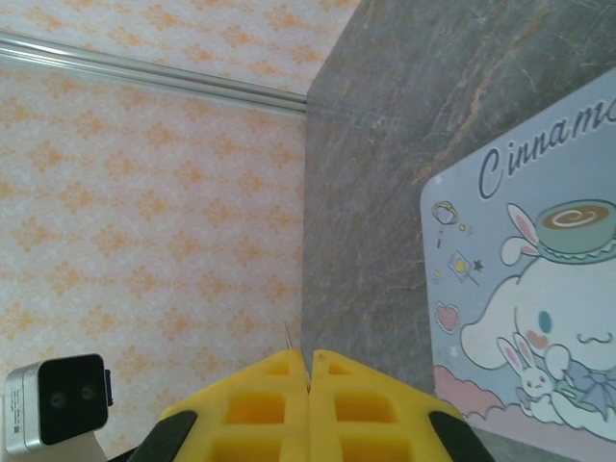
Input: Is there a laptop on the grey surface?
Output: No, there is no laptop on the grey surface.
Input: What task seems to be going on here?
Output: The gripper is hovering near a grey surface with its fingers closed, but no specific task is clear.
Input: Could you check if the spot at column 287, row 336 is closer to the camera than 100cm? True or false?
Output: True.
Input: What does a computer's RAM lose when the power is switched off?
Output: The data stored in it.
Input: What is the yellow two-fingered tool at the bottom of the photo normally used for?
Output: Gripping and picking up objects.
